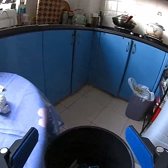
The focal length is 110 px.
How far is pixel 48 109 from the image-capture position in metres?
0.266

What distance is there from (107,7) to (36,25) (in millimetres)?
1350

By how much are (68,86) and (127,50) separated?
0.742 meters

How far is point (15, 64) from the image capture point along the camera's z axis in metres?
0.582

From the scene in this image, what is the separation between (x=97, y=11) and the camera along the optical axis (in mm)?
1478

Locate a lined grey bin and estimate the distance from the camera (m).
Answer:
(138,105), 0.952 m

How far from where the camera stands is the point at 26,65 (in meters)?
0.659

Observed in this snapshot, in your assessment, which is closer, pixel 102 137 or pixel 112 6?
pixel 102 137

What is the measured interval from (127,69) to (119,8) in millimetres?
1032

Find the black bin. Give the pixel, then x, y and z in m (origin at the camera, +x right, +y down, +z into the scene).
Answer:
[124,155], at (0.114, 0.192, 0.240)

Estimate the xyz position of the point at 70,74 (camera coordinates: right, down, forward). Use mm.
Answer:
(-140, -97, 1134)

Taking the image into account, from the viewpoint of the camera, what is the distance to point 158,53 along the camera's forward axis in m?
0.888

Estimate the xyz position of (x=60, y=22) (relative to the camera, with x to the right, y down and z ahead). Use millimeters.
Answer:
(-309, -858, 1334)

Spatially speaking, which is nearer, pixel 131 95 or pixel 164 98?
pixel 164 98

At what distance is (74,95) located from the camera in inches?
51.40

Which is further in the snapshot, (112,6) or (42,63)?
(112,6)

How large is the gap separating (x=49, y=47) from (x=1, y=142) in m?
0.743

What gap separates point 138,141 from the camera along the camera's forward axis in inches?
2.96

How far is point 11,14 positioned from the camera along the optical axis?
2.341ft

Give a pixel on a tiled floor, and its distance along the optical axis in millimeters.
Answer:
(96, 107), 1174 millimeters
